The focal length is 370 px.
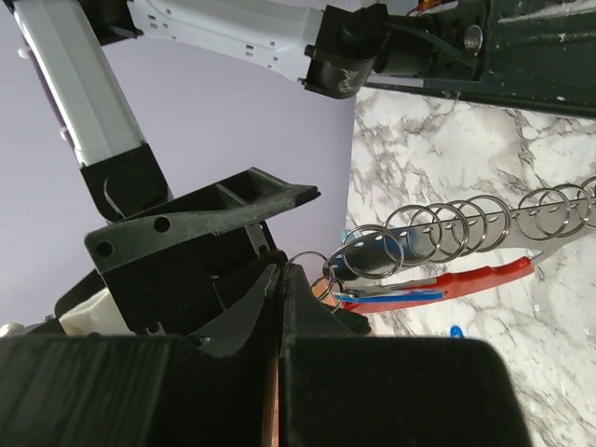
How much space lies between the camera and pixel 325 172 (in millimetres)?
772

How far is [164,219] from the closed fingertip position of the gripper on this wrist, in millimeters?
69

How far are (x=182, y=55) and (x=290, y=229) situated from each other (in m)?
0.399

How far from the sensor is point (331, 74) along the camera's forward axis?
0.390 metres

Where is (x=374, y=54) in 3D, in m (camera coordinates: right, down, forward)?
(0.076, -0.180, 0.375)

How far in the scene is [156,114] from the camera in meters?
0.661

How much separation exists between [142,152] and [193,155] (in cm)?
43.1

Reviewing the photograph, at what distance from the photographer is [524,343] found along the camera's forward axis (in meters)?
0.316

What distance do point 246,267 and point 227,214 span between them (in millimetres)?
48

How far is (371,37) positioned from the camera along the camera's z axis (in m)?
0.364

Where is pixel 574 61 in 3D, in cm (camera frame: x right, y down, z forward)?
(19.9, -12.1, 26.3)

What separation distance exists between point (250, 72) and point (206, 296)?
1.886 ft

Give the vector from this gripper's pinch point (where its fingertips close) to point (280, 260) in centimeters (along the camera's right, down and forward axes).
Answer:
(-0.5, 0.1, 7.1)

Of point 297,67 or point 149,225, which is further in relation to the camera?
point 297,67

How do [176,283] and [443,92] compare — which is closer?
[176,283]

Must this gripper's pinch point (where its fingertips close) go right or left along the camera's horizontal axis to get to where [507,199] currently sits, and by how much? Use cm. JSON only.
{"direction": "right", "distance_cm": 19.4}

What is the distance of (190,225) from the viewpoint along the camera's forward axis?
0.568ft

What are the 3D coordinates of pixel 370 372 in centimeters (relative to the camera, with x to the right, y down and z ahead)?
(0.6, 1.2, 3.2)

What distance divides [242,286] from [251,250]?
2.2 centimetres

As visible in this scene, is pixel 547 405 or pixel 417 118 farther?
pixel 417 118

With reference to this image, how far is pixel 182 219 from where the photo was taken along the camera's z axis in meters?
0.173

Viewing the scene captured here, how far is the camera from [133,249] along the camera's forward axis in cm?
17.8

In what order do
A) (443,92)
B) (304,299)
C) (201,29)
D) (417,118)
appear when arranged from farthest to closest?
(417,118), (443,92), (201,29), (304,299)

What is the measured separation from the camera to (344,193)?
79.7 centimetres

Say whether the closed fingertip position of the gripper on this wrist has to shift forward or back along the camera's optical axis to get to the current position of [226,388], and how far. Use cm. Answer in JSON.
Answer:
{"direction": "back", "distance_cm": 10.1}

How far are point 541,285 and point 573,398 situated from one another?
0.280 ft

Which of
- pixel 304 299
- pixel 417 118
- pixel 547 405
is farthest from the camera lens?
pixel 417 118
